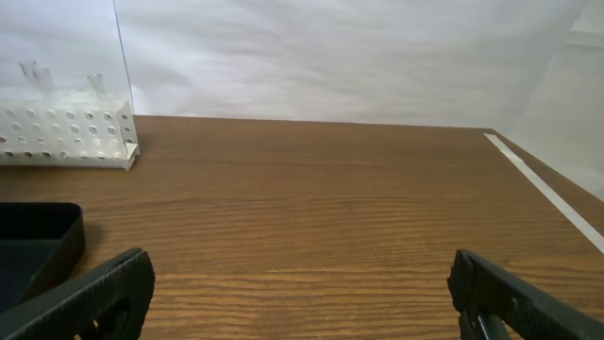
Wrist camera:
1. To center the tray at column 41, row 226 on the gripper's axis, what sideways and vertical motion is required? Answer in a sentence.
The alignment correction needed for the tray at column 41, row 226 in the end effector's frame is 0.263 m left and 0.119 m down.
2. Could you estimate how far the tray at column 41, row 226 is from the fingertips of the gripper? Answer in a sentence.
The fingertips are 0.333 m from the tray at column 41, row 226.
